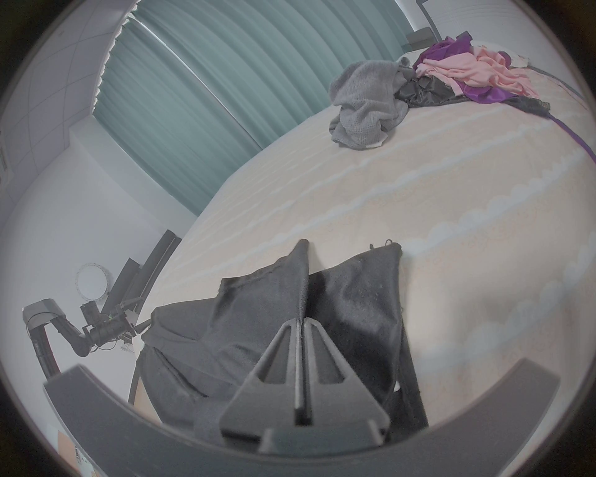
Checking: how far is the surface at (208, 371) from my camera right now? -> about 13.0 centimetres
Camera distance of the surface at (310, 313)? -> about 11.5 centimetres
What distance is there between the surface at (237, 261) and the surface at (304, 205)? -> about 13.4 centimetres
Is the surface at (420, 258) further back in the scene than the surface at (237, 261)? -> no
